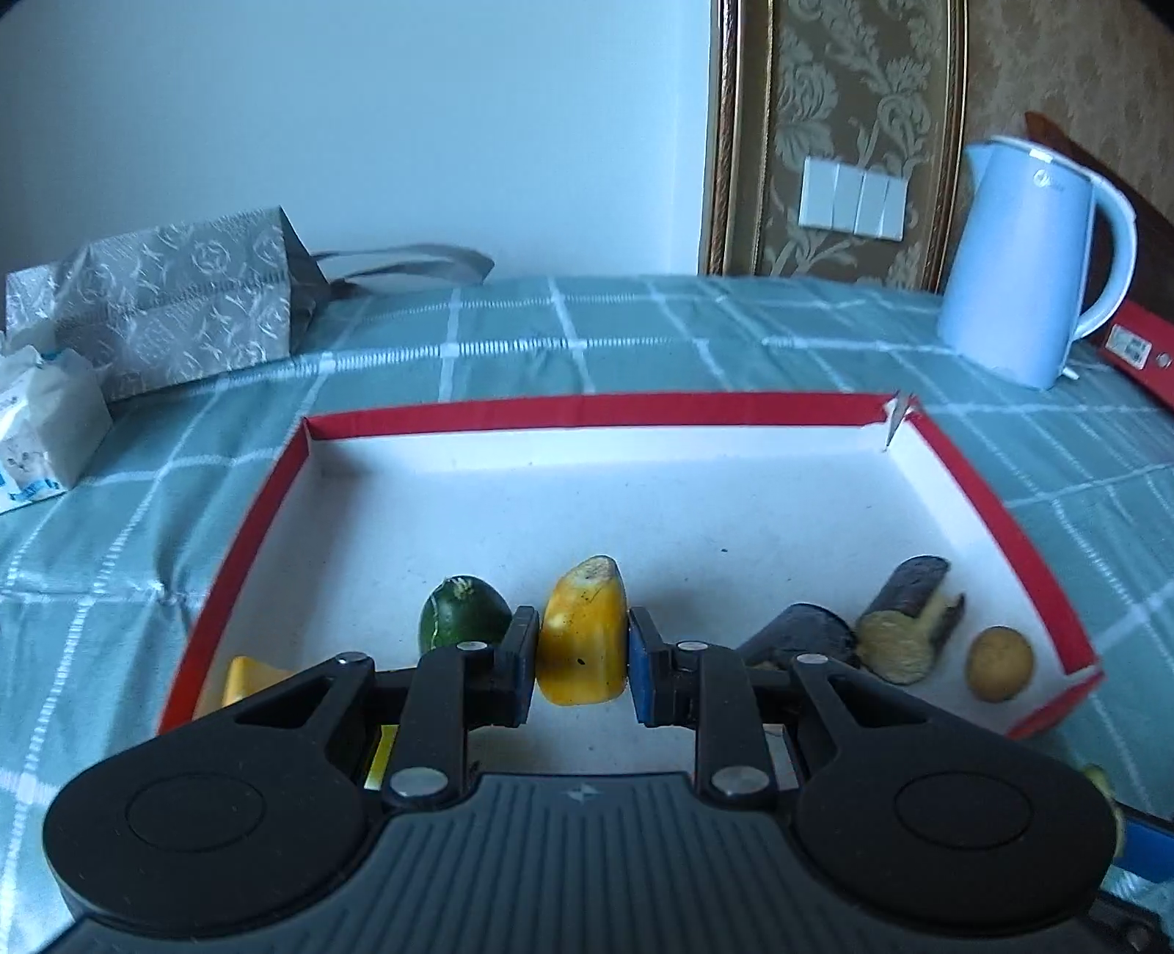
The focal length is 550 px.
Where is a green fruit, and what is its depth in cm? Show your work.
Position in the image: (462, 607)
Opposite edges: (420, 617), (507, 606)
Size in pixels = √((507 - 420)² + (617 - 606)²) = 88 px
Real size ≈ 2.5 cm
Depth = focal length · real size / size in pixels = 550 · 2.5 / 88 = 15.6 cm
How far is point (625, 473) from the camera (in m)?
0.256
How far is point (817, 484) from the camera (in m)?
0.254
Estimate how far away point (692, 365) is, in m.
0.362
